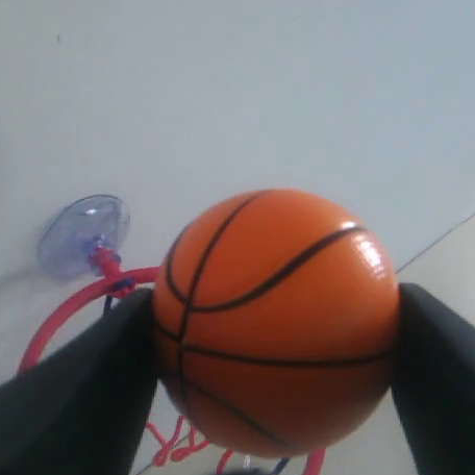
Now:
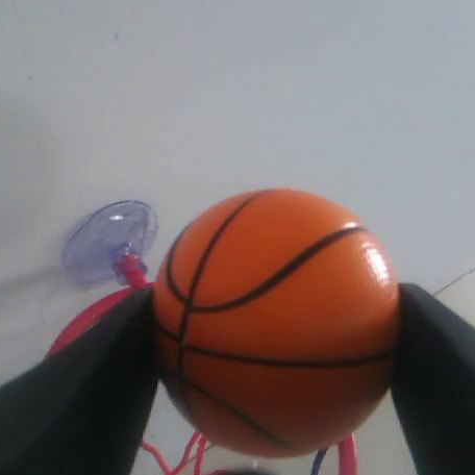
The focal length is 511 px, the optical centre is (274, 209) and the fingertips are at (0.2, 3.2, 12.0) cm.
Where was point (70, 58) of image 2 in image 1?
[15, 66]
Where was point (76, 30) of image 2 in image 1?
[18, 39]
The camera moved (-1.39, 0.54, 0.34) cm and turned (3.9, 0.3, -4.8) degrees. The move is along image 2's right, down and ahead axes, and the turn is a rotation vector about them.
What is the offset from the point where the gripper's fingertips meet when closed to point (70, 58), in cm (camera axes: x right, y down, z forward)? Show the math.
Match in image 1: (15, 66)
Lens distortion: small
With the camera's turn undone = (15, 66) rotated by (-3.9, -0.3, 4.8) degrees = (28, 82)
Parallax in x = 28 - 70 = -42 px
Pixels from centre = 28 - 274 = -246 px
Depth = (focal length × move right - pixels from centre × move ahead) / parallax = (511 × (-1.39) - (-246) × 0.34) / (-42) = (-710.29 - (-83.64)) / (-42) = -626.65 / (-42) = 14.9 cm
Right of the camera = (x - centre x) × depth / focal length = (70 - 274) × 14.9 / 511 = -5.9 cm
Down from the camera = (y - centre y) × depth / focal length = (58 - 209) × 14.9 / 511 = -4.4 cm
Offset = (right, down, depth) - fingertips = (-5.9, -4.4, 14.9) - (0.2, 3.2, 12.0) = (-6.1, -7.6, 2.9) cm
Between the fingers? no
